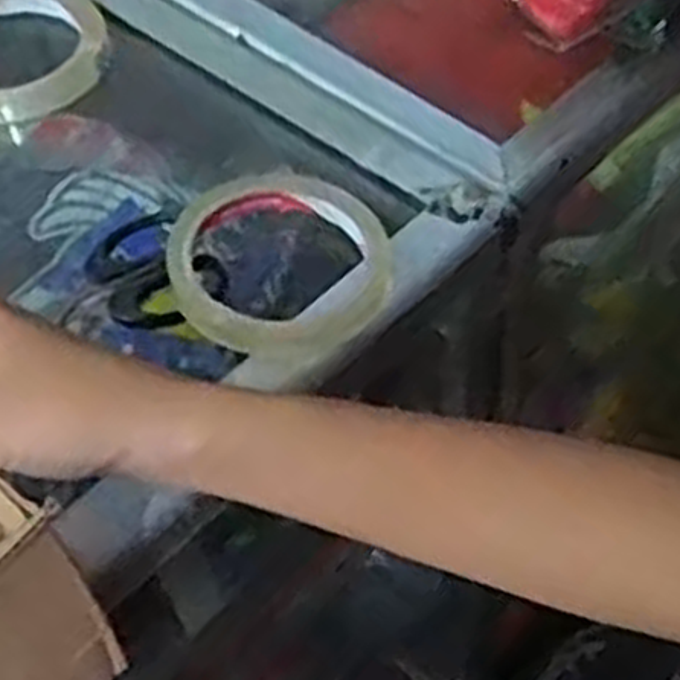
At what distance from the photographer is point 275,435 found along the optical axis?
1.249 feet

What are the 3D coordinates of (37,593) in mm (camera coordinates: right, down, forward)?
(-97, 83, 380)

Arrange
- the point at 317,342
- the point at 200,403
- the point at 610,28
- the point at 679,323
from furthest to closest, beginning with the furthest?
1. the point at 679,323
2. the point at 610,28
3. the point at 317,342
4. the point at 200,403

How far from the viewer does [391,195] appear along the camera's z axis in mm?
552

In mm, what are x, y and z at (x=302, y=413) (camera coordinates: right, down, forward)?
(-12, 25, 382)

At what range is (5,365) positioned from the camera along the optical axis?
372 mm

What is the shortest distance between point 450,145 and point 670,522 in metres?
0.269

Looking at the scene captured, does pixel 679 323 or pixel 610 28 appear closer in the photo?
pixel 610 28

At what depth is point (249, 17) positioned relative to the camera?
668mm

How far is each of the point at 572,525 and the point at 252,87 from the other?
0.316 m

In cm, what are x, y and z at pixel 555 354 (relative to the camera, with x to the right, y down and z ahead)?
(27.3, 1.8, 142.4)

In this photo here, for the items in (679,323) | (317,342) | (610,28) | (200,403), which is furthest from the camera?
(679,323)

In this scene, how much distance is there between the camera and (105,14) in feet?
2.110

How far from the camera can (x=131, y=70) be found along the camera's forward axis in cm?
66.0

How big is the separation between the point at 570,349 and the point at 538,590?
1035 mm

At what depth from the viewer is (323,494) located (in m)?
0.391

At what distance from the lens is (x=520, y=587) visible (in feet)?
1.330

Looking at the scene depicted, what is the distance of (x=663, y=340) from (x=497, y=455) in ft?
3.510

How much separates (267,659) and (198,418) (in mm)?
807

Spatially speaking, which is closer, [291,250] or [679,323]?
[291,250]

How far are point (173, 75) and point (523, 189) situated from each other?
0.201 m

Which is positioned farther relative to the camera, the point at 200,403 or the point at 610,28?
the point at 610,28

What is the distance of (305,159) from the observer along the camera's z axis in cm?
58.2
